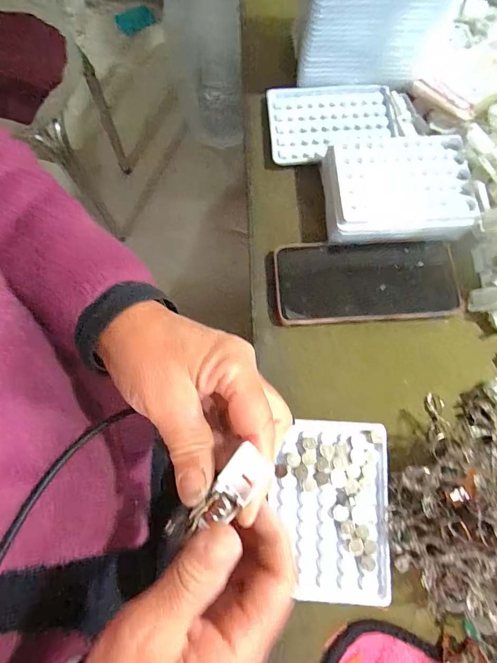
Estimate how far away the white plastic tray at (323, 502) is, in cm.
30.1
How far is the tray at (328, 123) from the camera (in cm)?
39.9
